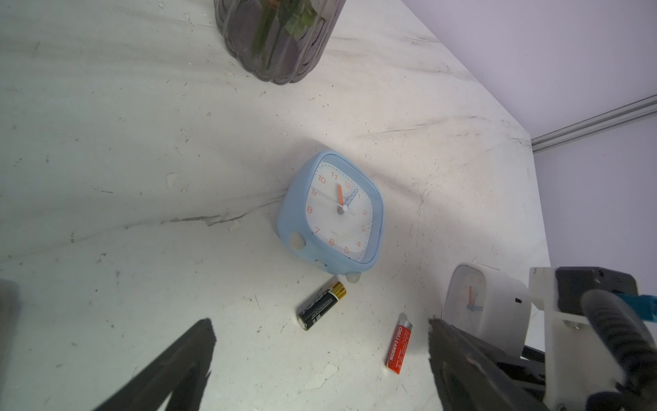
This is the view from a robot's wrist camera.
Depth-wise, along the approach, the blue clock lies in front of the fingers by 114 mm.
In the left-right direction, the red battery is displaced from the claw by 85 mm right.
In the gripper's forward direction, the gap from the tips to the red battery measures 100 mm.
